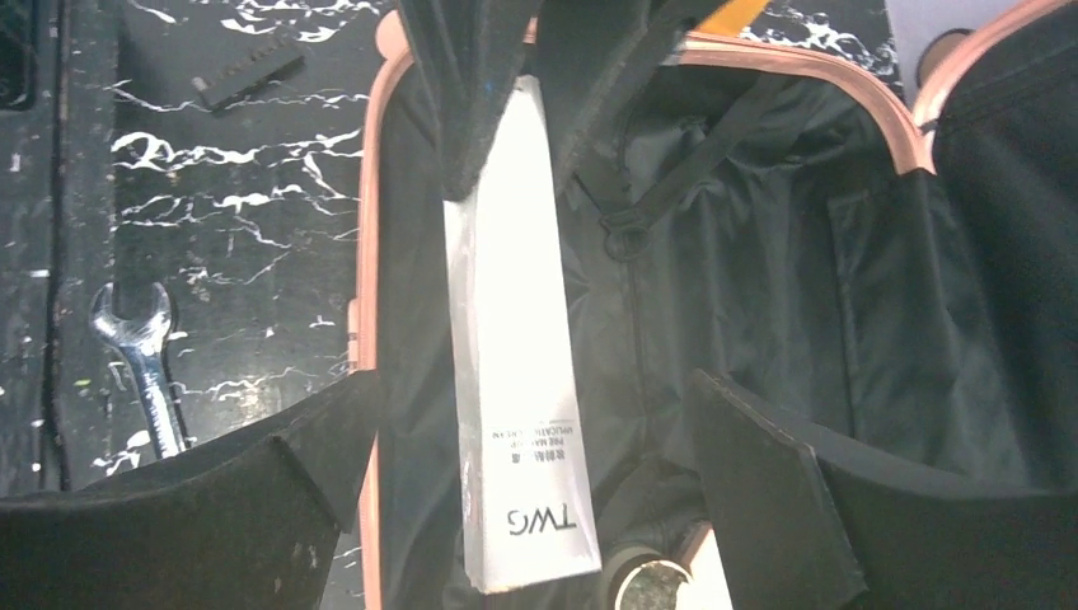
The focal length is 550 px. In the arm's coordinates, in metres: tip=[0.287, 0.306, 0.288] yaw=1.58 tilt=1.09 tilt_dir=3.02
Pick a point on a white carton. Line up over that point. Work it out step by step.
White carton: at (525, 492)
Where the gripper would land: (525, 383)
Gap right in the picture: about -0.001 m
Gap up in the picture: about -0.029 m
Picture right, in the arm's axes = (cos(yaw), sin(yaw)) = (cos(1.58), sin(1.58)) = (-0.009, 1.000)
Picture up, in the arm's axes = (-sin(yaw), cos(yaw)) = (-1.000, -0.009)
Move = gap right * picture right + gap up * picture up = -0.001 * (-0.009, 1.000) + (-0.029) * (-1.000, -0.009) = (0.029, -0.001) m
Target = tip + move = (0.287, 0.306) + (0.029, -0.001) = (0.316, 0.305) m
Distance to move = sqrt(0.029^2 + (-0.001)^2) = 0.029 m
Lined up before moving (within 0.02 m)? 0.029 >= 0.02, so no
